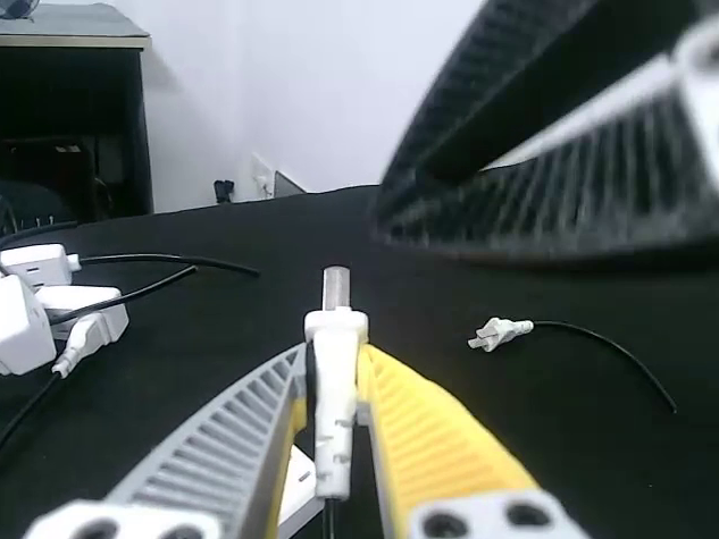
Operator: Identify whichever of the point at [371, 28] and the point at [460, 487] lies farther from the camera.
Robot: the point at [371, 28]
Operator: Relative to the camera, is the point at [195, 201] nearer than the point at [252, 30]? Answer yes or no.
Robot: no
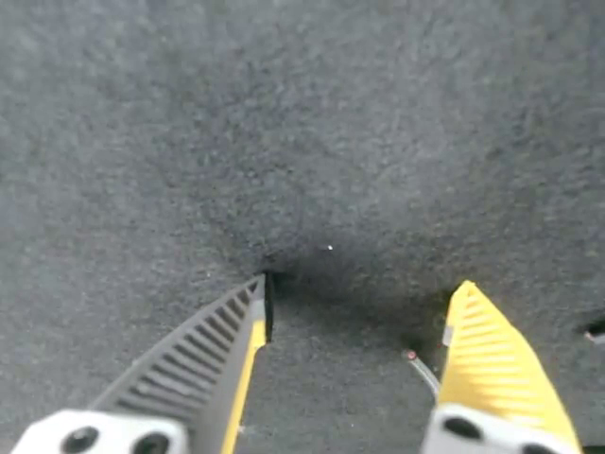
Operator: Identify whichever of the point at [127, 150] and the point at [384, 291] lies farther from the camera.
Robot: the point at [384, 291]
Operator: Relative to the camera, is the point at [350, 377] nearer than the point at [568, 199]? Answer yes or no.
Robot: no
